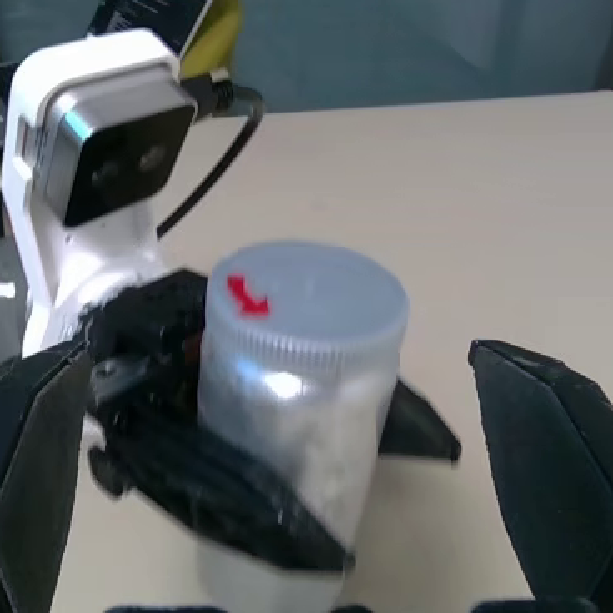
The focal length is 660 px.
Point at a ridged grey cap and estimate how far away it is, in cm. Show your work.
Location: (307, 308)
Opposite edges: (206, 296), (407, 319)
Span in pixels = √((407 - 206)² + (319 - 296)²) = 202 px
Actual span ≈ 5.3 cm
Distance = focal length · actual span / span in pixels = 660 · 5.3 / 202 = 17.3 cm
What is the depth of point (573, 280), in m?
0.457
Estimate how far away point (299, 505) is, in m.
0.171
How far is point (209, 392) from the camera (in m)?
0.190
